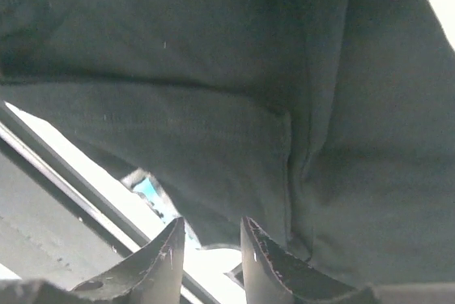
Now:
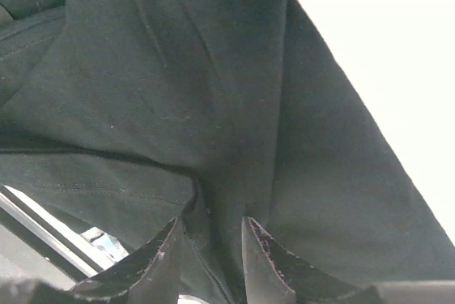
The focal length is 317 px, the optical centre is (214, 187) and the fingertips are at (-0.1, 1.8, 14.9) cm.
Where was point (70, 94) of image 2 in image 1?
[122, 10]
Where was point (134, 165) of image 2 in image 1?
[185, 91]
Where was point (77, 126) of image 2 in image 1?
[126, 50]
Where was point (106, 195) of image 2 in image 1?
[152, 130]
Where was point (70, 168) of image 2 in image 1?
[117, 98]
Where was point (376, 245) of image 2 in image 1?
[445, 158]
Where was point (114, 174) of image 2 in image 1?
[163, 103]
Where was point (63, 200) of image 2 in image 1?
[107, 136]
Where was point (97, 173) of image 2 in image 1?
[145, 103]
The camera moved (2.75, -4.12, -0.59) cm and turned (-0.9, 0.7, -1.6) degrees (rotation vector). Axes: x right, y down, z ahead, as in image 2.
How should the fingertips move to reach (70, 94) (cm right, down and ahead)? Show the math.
Same point in image 1: (122, 10)
Lens distortion: small
Corrected for the turn = (122, 10) rotated by (0.9, -0.7, 1.6) degrees = (122, 0)
Parallax in y = 0 - 94 = -94 px
Pixels from centre = 0 - 187 = -187 px
Depth = (focal length × move down - pixels from centre × move ahead) / parallax = (317 × (-4.12) - (-187) × (-0.59)) / (-94) = (-1306.04 - 110.33) / (-94) = -1416.37 / (-94) = 15.1 cm
Right of the camera ≈ -7.0 cm
Down from the camera ≈ -4.5 cm
Offset = (right, down, depth) - fingertips = (-7.0, -4.5, 15.1) - (-0.1, 1.8, 14.9) = (-6.9, -6.3, 0.2) cm
If I closed now, would that point be between the fingertips? no
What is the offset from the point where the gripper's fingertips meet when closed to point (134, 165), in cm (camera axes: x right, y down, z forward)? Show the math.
Same point in image 1: (185, 91)
Lens distortion: small
Corrected for the turn = (185, 91) rotated by (0.9, -0.7, 1.6) degrees = (184, 85)
Parallax in y = 85 - 165 = -80 px
Pixels from centre = 85 - 187 = -102 px
Depth = (focal length × move down - pixels from centre × move ahead) / parallax = (317 × (-4.12) - (-102) × (-0.59)) / (-80) = (-1306.04 - 60.18) / (-80) = -1366.22 / (-80) = 17.1 cm
Right of the camera = (x - centre x) × depth / focal length = (134 - 214) × 17.1 / 317 = -4.3 cm
Down from the camera = (y - centre y) × depth / focal length = (165 - 187) × 17.1 / 317 = -1.2 cm
Offset = (right, down, depth) - fingertips = (-4.3, -1.2, 17.1) - (-0.1, 1.8, 14.9) = (-4.2, -3.0, 2.2) cm
If I closed now, would that point be between the fingertips? no
